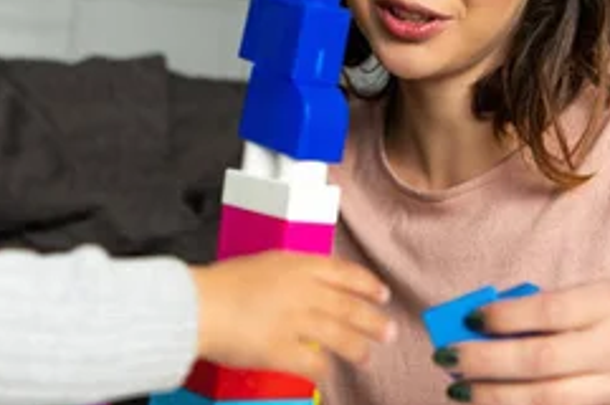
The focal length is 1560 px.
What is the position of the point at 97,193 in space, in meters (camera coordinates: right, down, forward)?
(-0.28, -0.01, 2.13)

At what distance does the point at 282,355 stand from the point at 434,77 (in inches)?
25.6

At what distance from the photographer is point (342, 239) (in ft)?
5.00

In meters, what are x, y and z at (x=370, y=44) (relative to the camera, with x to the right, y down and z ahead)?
(0.06, -0.14, 1.39)

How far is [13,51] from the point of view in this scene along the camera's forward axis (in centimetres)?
450

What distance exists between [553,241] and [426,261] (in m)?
0.12

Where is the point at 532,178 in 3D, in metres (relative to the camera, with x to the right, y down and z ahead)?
(0.20, -0.02, 1.41)

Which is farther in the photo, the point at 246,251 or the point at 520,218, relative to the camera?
the point at 520,218

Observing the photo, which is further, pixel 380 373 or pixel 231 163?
pixel 231 163

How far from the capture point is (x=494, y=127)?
4.61ft

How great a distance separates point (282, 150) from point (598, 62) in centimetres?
60

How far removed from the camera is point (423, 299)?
1.43 metres

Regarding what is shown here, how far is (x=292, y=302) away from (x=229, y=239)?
13 cm

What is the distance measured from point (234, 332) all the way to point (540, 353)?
16cm

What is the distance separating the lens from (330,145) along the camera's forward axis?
87 cm

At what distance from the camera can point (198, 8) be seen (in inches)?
190

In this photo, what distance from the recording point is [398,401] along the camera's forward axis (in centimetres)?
143

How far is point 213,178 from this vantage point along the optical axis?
7.65ft

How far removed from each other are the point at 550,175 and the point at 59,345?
736 millimetres

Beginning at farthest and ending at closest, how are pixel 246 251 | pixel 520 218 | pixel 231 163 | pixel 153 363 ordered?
pixel 231 163
pixel 520 218
pixel 246 251
pixel 153 363

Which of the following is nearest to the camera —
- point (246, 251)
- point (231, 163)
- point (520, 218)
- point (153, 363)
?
point (153, 363)

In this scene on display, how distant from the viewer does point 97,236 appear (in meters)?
2.09
